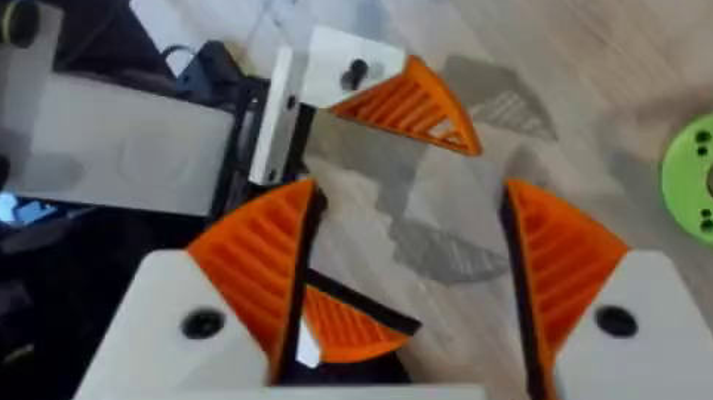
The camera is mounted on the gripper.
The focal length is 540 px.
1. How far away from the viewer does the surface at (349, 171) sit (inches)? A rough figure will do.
19in
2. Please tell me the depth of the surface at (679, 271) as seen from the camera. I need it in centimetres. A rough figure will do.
37cm
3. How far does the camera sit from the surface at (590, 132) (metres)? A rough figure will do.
0.38m
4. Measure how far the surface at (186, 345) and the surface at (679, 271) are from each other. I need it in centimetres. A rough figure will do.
37cm
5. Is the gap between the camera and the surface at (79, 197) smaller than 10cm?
no
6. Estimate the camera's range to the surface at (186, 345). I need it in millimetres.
109mm
